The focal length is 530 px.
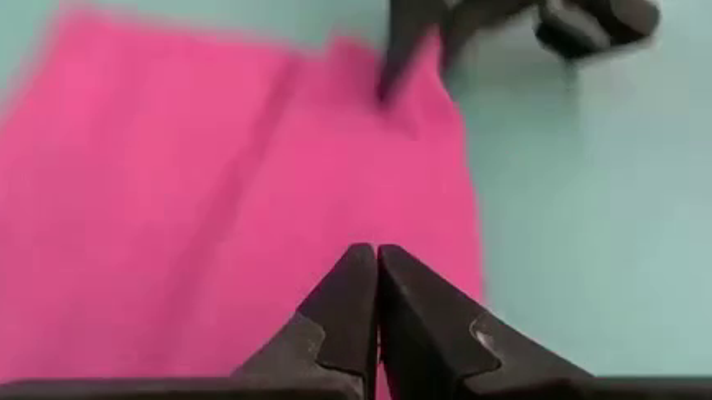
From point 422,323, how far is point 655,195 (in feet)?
0.818

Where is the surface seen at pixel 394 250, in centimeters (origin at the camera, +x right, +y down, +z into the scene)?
(0.7, 1.0, 10.5)

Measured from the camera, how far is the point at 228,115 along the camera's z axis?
263 mm

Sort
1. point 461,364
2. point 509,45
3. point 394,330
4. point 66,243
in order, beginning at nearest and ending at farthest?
point 461,364
point 394,330
point 66,243
point 509,45

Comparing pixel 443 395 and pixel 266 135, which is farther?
pixel 266 135

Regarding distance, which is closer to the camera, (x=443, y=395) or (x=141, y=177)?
(x=443, y=395)

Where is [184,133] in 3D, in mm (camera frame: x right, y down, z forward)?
(-83, -32, 251)

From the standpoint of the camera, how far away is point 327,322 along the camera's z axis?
72mm

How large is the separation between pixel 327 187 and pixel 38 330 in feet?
0.423

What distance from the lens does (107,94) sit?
0.830 ft

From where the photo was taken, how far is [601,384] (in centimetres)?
3.7

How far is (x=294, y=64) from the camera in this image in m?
0.289

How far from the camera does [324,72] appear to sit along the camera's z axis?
0.947ft

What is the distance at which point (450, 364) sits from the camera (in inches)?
2.48

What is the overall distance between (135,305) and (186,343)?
0.083 ft

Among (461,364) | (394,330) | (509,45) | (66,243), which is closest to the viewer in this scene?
(461,364)

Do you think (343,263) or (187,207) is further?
(187,207)

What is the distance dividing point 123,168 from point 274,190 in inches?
2.71

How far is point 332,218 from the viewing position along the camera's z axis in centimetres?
23.6

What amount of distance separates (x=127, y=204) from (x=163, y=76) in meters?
0.081

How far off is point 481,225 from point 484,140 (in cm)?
5.3

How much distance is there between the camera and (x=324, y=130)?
267 mm

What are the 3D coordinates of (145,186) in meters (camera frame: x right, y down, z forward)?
(-0.093, -0.006, 0.229)
